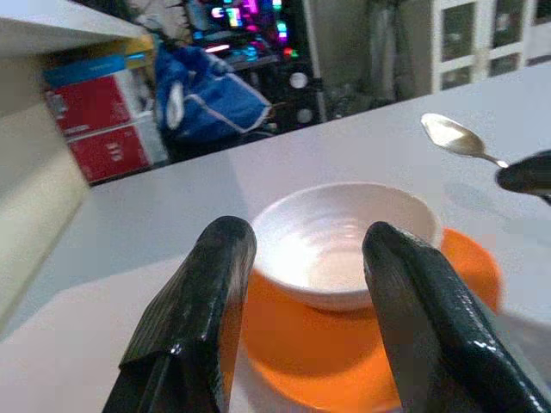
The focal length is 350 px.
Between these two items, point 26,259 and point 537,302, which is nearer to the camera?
point 537,302

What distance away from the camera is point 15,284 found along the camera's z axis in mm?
429

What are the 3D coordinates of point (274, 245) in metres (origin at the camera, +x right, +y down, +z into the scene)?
(-0.004, 0.035, 0.305)

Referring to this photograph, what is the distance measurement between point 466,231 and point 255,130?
1.983 ft

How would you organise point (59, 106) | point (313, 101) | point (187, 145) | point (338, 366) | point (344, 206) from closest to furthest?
1. point (338, 366)
2. point (344, 206)
3. point (59, 106)
4. point (187, 145)
5. point (313, 101)

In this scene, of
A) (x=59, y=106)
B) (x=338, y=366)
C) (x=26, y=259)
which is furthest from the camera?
(x=59, y=106)

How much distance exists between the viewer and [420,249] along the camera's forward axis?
0.077m

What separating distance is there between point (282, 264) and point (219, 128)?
0.592 meters

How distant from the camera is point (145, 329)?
6.2cm

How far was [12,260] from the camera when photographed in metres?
0.438

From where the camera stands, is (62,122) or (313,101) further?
(313,101)

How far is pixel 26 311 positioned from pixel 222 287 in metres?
0.439

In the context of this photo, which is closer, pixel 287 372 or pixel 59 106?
pixel 287 372

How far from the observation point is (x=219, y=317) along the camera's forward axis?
6.2cm

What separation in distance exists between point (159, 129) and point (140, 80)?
159mm

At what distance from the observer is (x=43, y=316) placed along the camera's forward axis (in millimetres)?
377

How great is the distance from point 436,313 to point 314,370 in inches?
7.96

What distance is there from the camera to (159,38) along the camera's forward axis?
108.9 centimetres

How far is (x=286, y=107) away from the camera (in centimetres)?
103.6

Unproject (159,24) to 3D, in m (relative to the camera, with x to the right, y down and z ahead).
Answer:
(-0.383, -0.582, 1.122)

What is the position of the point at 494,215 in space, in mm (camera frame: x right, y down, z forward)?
(219, 10, 355)

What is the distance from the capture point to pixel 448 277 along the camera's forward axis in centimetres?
6.8

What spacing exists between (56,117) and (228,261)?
2.516 feet
